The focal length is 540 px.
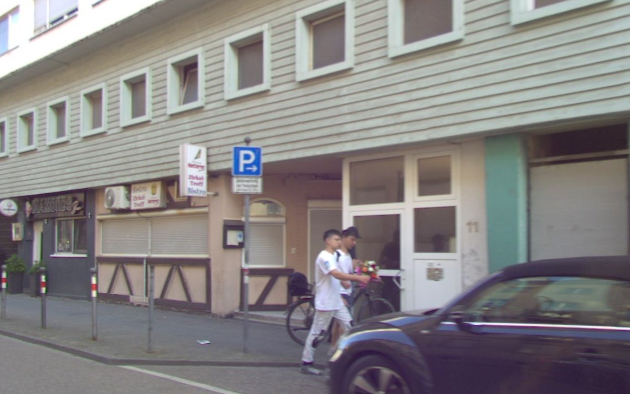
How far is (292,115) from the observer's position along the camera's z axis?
9.54 m

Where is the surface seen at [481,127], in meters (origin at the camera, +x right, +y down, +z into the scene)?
(2.24, -0.90, 7.24)

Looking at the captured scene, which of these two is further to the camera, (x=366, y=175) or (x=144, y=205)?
(x=144, y=205)

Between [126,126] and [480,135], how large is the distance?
28.4ft

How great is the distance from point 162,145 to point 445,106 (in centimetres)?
683

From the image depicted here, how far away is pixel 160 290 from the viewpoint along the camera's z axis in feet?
40.5

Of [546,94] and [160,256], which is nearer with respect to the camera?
[546,94]

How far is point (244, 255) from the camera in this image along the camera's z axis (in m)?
11.3

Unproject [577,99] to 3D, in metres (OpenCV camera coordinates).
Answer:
(3.16, -1.14, 6.46)

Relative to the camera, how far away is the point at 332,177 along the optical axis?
11463 millimetres

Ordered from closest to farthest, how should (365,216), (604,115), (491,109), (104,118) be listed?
(604,115) < (491,109) < (365,216) < (104,118)

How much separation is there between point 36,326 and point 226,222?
4014 mm

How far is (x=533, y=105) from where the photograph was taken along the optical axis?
6832mm

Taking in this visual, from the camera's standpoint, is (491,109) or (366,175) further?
(366,175)

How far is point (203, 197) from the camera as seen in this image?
10796 millimetres

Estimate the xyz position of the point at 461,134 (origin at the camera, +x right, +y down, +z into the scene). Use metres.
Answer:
(2.01, -0.83, 7.40)

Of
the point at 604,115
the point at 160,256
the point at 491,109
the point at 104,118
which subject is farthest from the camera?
the point at 104,118

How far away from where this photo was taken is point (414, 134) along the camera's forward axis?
7.91m

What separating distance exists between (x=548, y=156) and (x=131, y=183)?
30.1 feet

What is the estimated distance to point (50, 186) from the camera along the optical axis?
15343mm

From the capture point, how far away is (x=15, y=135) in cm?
1691

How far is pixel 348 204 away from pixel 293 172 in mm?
2222

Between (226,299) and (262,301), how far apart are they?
72 centimetres
